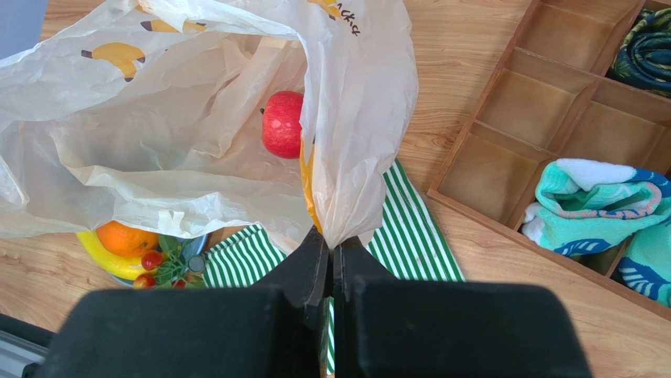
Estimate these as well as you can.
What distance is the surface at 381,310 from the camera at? Around 1.3 in.
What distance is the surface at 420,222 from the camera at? Around 14.9 in.
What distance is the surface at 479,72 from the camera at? Around 15.4 in.
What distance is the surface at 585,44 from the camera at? Around 14.3 in.
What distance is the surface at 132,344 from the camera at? Around 1.2 in.
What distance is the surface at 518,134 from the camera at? Around 14.6 in.
